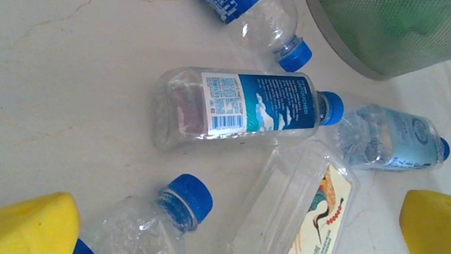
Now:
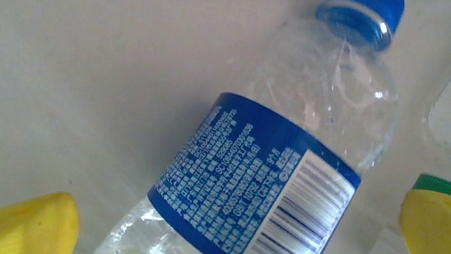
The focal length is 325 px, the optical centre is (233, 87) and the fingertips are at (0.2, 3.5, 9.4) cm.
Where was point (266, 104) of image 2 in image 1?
[92, 246]
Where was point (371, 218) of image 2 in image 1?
out of view
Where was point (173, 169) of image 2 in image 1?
out of view
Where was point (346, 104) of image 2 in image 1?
out of view
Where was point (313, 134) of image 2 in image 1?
out of view
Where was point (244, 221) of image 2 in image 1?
out of view
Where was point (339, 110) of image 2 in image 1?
out of view
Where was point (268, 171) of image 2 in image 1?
out of view
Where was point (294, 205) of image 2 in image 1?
out of view
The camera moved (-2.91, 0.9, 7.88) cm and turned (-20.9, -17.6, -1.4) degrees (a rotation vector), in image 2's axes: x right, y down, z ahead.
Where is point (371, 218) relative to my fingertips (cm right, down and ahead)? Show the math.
In image 1: out of view, so can't triangulate
Depth by eye ≈ 15.8 cm
Right of the camera = (x − centre x) × depth ÷ focal length = (371 − 233) × 15.8 ÷ 325 = 6.7 cm
Down from the camera = (y − centre y) × depth ÷ focal length = (218 − 87) × 15.8 ÷ 325 = 6.4 cm
From the fingertips = (right, down, depth) − fingertips = (6.7, 6.4, 15.8) − (0.2, 3.5, 9.4) = (6.5, 2.9, 6.4) cm
Between the fingers? no
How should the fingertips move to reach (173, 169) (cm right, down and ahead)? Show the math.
In image 1: out of view, so can't triangulate
Depth by eye ≈ 9.1 cm
Right of the camera = (x − centre x) × depth ÷ focal length = (173 − 233) × 9.1 ÷ 325 = -1.7 cm
Down from the camera = (y − centre y) × depth ÷ focal length = (169 − 87) × 9.1 ÷ 325 = 2.3 cm
From the fingertips = (right, down, depth) − fingertips = (-1.7, 2.3, 9.1) − (0.2, 3.5, 9.4) = (-1.9, -1.2, -0.3) cm
Between the fingers? maybe
